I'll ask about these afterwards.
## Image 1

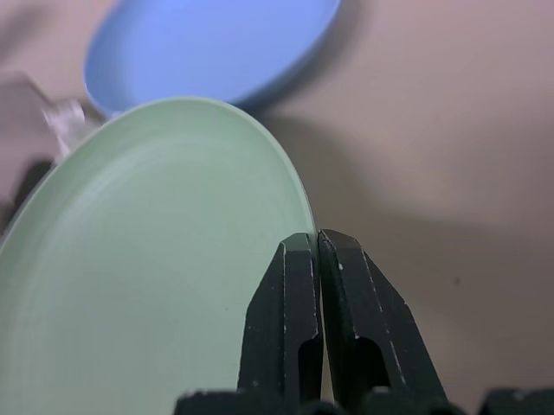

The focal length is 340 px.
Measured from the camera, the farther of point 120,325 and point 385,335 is point 120,325.
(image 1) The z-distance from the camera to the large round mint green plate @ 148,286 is six inches.
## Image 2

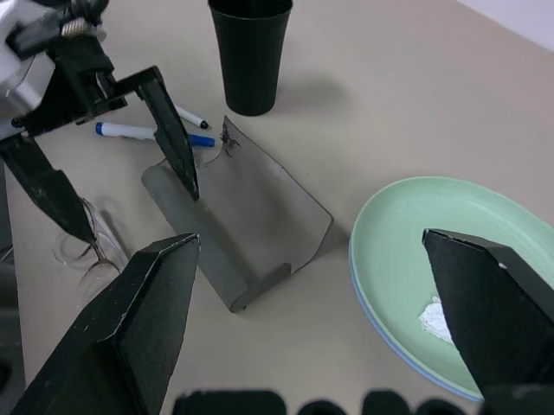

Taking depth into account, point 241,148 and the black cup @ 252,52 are four inches apart.
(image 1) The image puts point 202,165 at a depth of six inches.
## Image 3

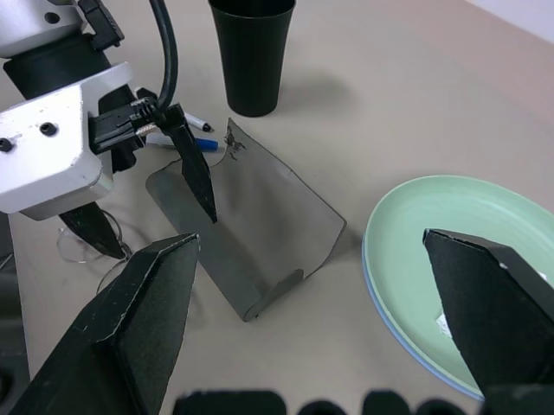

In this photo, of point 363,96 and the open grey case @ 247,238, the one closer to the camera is the open grey case @ 247,238.
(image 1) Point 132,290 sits six inches from the camera.
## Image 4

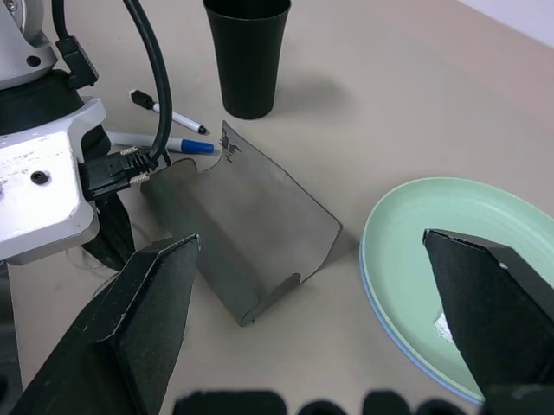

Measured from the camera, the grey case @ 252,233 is eleven inches away.
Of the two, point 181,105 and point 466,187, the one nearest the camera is point 466,187.
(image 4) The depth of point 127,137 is thirteen inches.
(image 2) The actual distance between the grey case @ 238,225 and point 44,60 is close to seven inches.
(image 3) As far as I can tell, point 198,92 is sixteen inches from the camera.
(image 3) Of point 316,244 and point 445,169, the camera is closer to point 316,244.
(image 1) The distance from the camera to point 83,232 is seven inches.
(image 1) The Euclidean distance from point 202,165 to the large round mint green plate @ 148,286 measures two inches.
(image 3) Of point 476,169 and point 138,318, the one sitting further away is point 476,169.
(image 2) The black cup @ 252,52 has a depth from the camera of thirteen inches.
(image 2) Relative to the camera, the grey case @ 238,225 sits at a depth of twelve inches.
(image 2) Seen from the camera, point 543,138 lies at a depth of sixteen inches.
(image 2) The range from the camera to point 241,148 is thirteen inches.
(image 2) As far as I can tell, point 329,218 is eleven inches from the camera.
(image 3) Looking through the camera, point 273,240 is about eleven inches away.
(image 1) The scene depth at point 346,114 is six inches.
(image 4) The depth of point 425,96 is seventeen inches.
